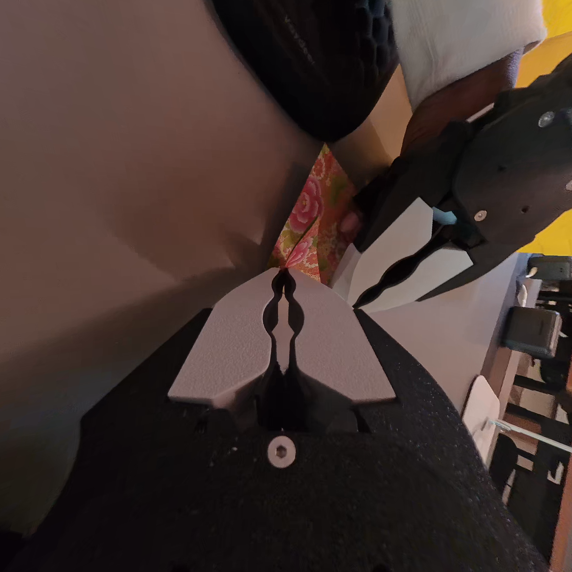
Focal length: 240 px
Pixel (49, 483) appears at a camera distance of 0.101 meters.
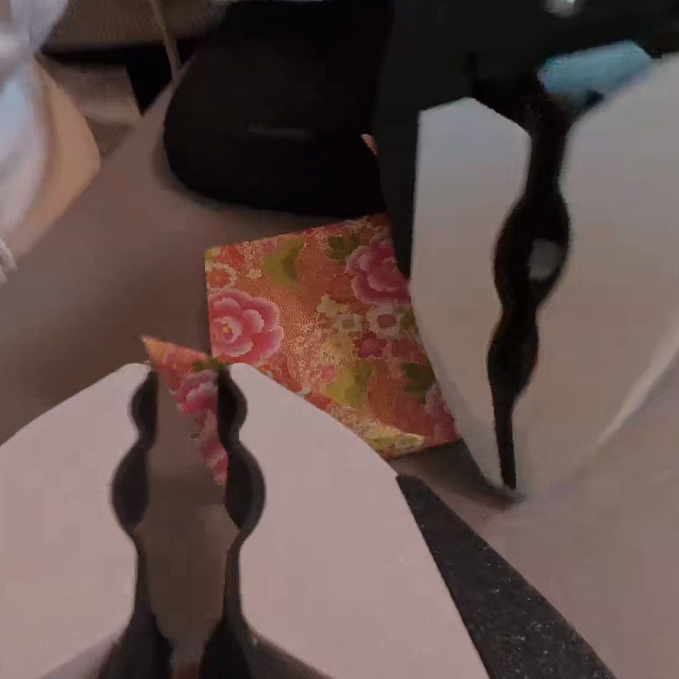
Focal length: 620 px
Pixel (309, 283) appears at a camera distance of 0.213 meters.
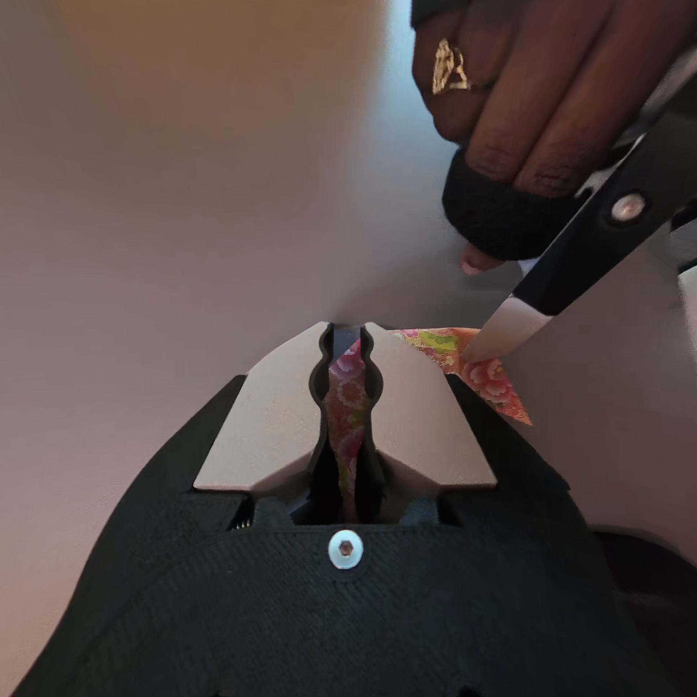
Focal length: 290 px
Pixel (691, 244) appears at a camera distance of 0.218 meters.
